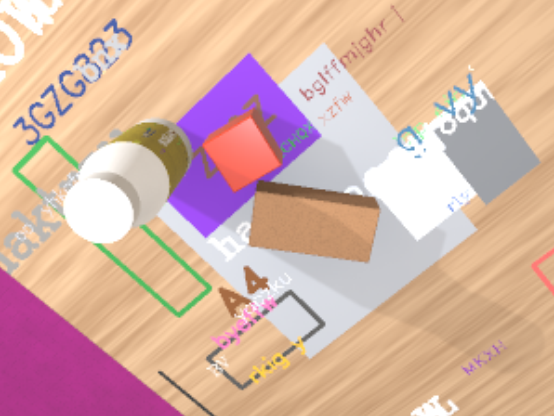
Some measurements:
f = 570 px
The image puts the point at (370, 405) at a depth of 42.9 centimeters.
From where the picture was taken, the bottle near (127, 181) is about 26.6 centimeters away.
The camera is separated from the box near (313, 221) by 35.4 centimeters.
